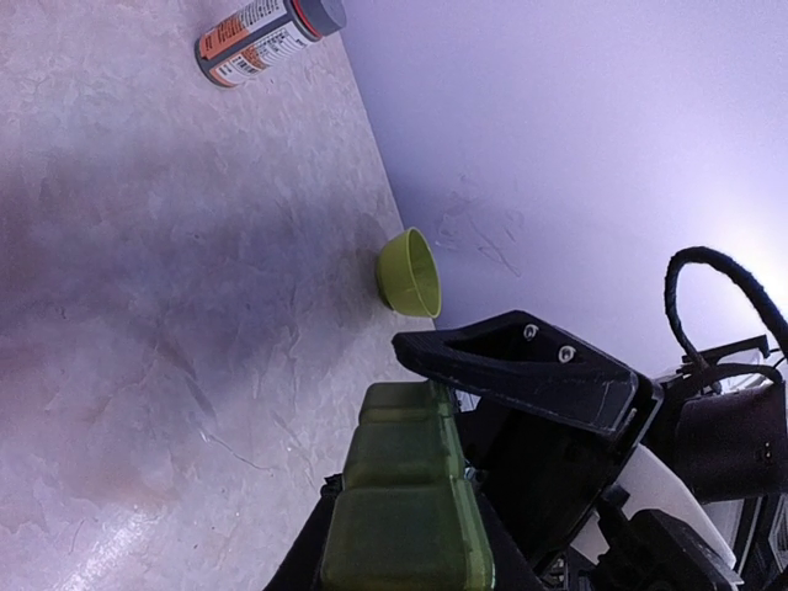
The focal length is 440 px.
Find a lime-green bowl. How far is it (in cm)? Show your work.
Pixel: (409, 283)
Opposite edges: (399, 235), (415, 315)
Size in the image = sqrt((415 - 399)^2 + (315 - 235)^2) = 82 px
Actual size ≈ 9.5 cm
Depth = focal length * actual size / size in the image = 440 * 9.5 / 82 = 51.0 cm
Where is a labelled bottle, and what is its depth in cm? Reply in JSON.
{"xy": [266, 31], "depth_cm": 25.5}
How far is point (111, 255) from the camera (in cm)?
18.8
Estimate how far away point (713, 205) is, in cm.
58.5
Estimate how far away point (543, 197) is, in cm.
67.0
